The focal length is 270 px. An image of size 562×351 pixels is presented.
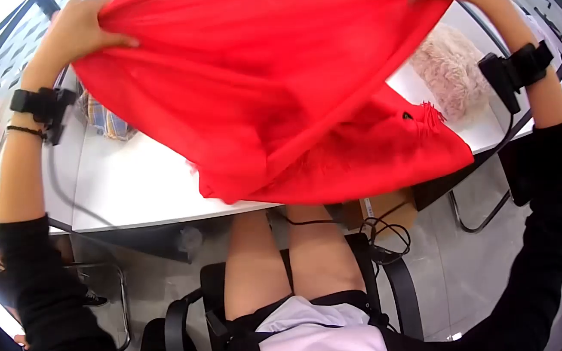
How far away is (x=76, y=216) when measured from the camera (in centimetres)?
42.8

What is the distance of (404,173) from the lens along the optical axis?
0.430 m

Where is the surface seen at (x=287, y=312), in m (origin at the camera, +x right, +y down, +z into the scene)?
(0.021, 0.260, 0.456)

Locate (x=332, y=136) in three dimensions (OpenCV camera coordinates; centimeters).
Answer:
(9.4, -6.8, 46.4)

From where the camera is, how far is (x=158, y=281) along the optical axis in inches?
44.70

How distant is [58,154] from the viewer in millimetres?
405

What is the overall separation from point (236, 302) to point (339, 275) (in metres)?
0.240

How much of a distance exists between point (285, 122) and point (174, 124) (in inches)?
7.28

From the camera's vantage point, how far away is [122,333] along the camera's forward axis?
89.2 cm

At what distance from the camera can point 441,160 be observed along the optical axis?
43.4 centimetres

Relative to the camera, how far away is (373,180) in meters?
0.429

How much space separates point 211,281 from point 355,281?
1.166 ft

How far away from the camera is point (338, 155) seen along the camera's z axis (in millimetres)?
455

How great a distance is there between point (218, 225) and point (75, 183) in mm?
616

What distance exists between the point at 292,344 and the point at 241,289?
0.334 metres

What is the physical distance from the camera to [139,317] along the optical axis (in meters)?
1.009

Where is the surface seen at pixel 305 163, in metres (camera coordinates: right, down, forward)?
(0.042, -0.019, 0.451)
